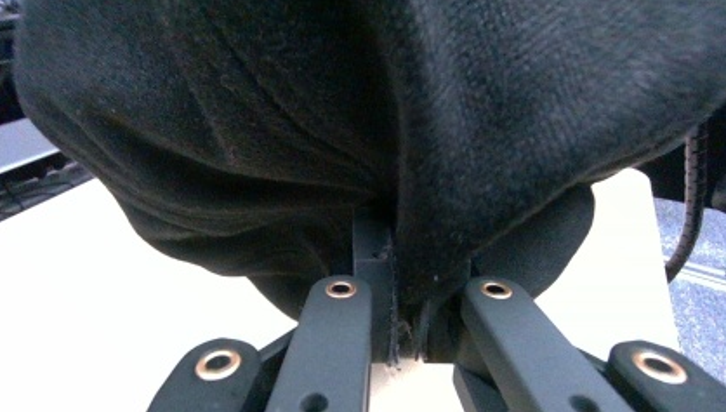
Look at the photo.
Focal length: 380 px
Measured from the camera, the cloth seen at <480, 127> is 6.7 centimeters away.
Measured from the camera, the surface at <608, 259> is 33.9 centimeters away.
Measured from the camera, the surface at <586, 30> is 7.9 centimeters away.
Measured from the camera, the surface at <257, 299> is 30.5 centimeters away.
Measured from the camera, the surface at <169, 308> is 29.8 centimeters away.
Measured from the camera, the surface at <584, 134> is 8.0 centimeters away.
